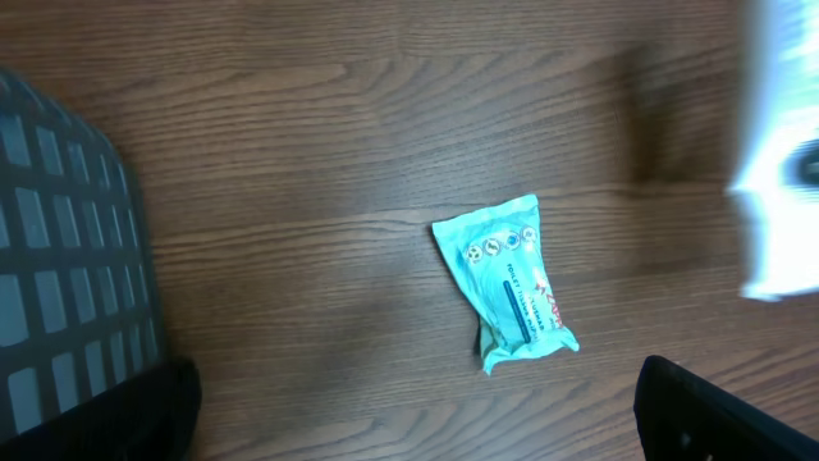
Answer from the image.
| gap fingertips the teal packet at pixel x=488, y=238 (cm) | 24.0 |
